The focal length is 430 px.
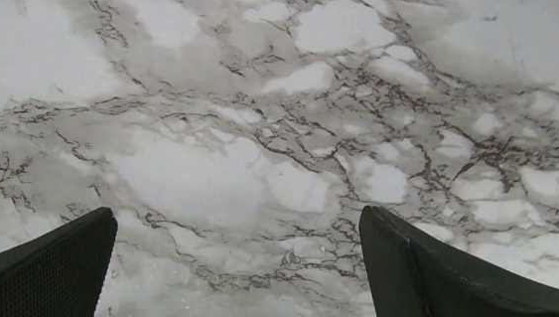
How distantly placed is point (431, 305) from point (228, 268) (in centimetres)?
12.4

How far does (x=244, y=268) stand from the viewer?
20.3cm

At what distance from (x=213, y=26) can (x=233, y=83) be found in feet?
0.13

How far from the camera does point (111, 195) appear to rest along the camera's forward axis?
21.1 cm

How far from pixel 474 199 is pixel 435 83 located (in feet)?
0.22

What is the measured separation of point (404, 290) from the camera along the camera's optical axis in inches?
4.33

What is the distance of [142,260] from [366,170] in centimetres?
12.1

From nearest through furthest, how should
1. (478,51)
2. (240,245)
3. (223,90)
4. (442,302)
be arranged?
1. (442,302)
2. (240,245)
3. (223,90)
4. (478,51)

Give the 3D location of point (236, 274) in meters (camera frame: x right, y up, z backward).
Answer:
(-0.020, -0.055, -0.202)

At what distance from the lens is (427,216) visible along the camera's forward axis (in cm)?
21.8

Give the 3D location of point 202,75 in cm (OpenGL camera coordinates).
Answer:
(-4.4, 4.7, -24.0)

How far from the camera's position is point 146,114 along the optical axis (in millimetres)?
229

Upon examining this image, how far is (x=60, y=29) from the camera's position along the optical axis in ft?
0.80

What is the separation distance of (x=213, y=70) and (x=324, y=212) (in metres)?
0.10

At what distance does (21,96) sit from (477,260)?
0.765 feet

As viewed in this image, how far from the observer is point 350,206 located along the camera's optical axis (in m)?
0.22

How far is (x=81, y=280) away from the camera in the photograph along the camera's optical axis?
119mm

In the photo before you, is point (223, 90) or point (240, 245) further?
point (223, 90)

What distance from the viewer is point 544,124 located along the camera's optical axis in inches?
9.53

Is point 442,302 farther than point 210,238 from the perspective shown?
No

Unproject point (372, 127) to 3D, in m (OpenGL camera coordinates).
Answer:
(0.050, 0.017, -0.235)

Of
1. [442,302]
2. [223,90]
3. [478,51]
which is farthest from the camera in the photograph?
[478,51]
